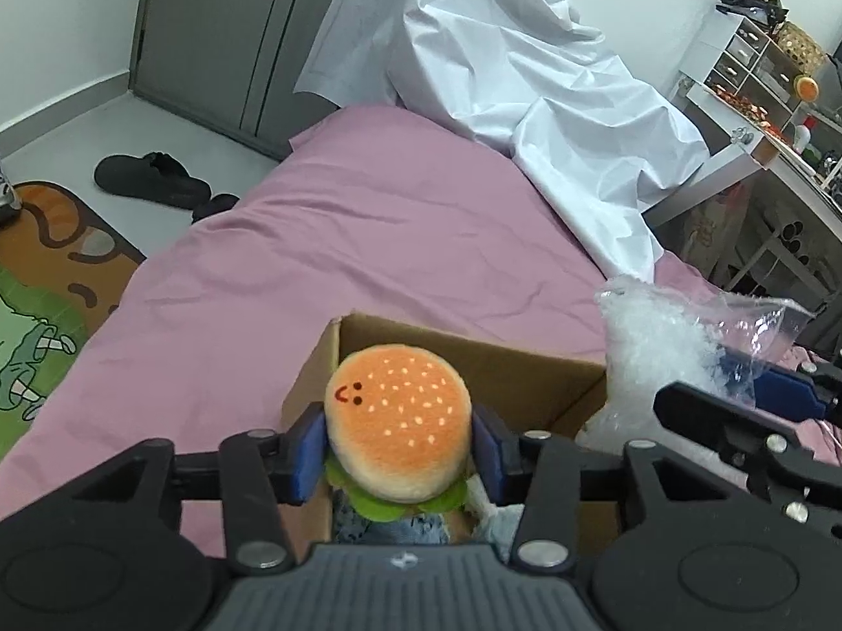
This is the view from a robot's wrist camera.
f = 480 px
(1) depth from camera for the cardboard box
Use cm. Answer in a sentence.
Solution: From the lens, the cardboard box is about 25.1 centimetres away.
(2) need width of the burger plush
Use cm. Answer in a sentence.
Solution: To grasp the burger plush, the gripper must open about 3.9 centimetres.
(3) Which of the white sheet or the pink bedsheet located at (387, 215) is the shorter distance from the camera? Answer in a sentence.
Solution: In the depth comparison of the white sheet and the pink bedsheet, the closer one is the pink bedsheet.
(4) What's the depth to the burger plush? Use cm. Answer in a sentence.
Solution: Looking through the camera, the burger plush is about 13.0 centimetres away.
